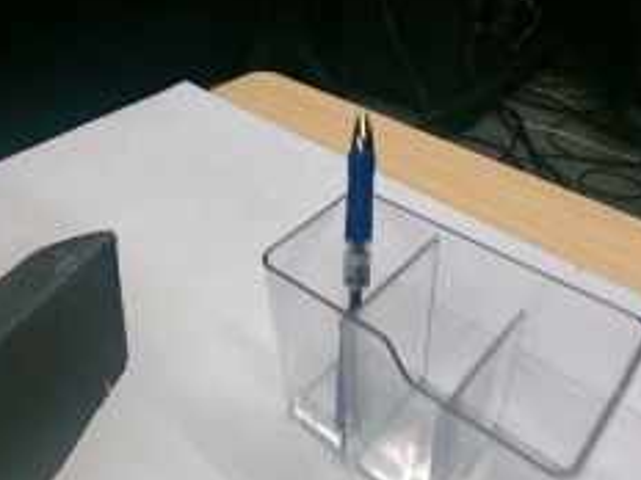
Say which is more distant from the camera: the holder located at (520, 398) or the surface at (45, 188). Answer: the surface at (45, 188)
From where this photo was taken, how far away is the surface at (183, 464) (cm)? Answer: 27.3 cm
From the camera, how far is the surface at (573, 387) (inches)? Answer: 8.5 in
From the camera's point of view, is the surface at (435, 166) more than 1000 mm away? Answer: no
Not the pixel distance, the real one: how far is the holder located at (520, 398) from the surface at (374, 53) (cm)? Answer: 148.0 cm
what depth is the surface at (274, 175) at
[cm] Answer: 44.6 cm
